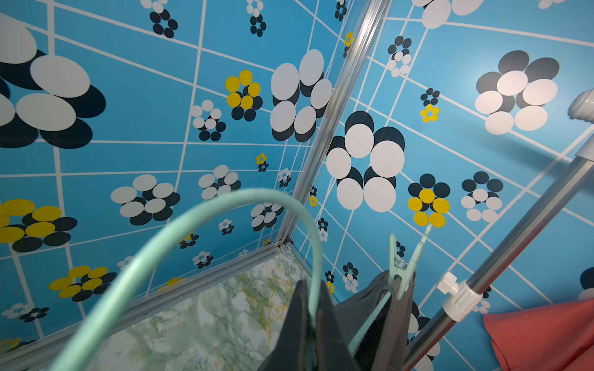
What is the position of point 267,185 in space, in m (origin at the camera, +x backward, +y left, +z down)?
(-0.625, 0.117, 0.029)

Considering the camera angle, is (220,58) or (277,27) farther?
(277,27)

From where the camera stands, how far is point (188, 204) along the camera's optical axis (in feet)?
1.56

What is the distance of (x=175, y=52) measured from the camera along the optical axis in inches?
12.49

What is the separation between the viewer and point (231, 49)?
14.41 inches

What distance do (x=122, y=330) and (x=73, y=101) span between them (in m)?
0.43

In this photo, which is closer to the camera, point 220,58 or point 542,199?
point 542,199

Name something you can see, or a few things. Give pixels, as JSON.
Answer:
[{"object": "dark grey t-shirt", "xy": [370, 308]}, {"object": "mint-green hanger", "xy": [225, 206]}]

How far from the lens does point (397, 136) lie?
529 millimetres

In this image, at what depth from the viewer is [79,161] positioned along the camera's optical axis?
0.31 metres

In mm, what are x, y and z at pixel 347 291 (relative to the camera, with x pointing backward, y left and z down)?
(-664, -131, 350)

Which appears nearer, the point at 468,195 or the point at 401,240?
the point at 468,195

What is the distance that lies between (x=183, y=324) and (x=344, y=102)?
0.66 m

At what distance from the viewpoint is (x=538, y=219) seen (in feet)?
0.78

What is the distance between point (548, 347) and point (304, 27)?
2.285 ft

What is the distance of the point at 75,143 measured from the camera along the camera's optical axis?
298 millimetres

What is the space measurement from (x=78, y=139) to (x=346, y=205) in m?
0.58

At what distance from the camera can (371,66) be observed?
0.56 meters
